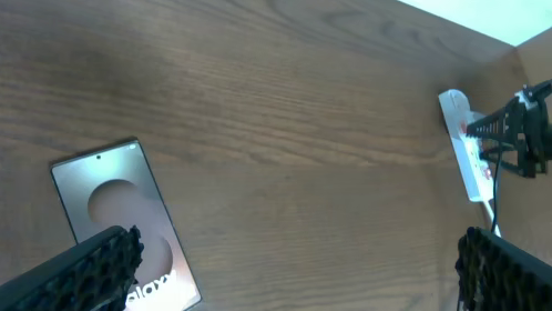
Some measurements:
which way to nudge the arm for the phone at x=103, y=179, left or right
Left, no doubt.
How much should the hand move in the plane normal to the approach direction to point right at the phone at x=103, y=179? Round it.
Shift 17 cm to the left and 12 cm down.
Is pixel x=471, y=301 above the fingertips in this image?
No.
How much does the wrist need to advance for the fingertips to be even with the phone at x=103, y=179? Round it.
Around 19 cm to go.
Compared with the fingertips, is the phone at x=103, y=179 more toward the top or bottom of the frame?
The phone at x=103, y=179 is nearer the top of the frame than the fingertips.
